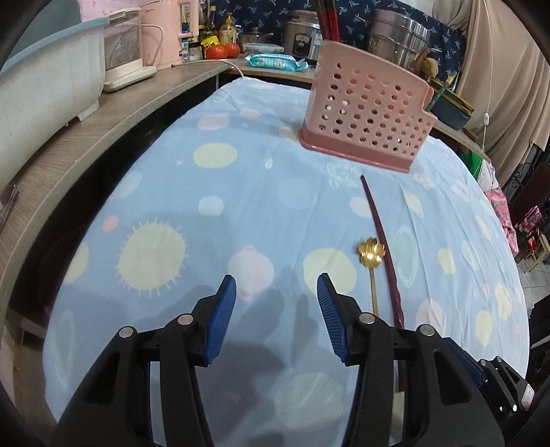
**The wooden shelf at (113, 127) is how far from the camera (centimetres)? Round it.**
19 centimetres

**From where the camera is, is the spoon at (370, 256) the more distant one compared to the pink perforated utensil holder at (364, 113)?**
No

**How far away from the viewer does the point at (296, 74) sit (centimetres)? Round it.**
52 centimetres

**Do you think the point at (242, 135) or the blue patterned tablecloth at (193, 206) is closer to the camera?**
The blue patterned tablecloth at (193, 206)

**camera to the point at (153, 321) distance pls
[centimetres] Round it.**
12 centimetres

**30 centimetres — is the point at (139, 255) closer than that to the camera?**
Yes

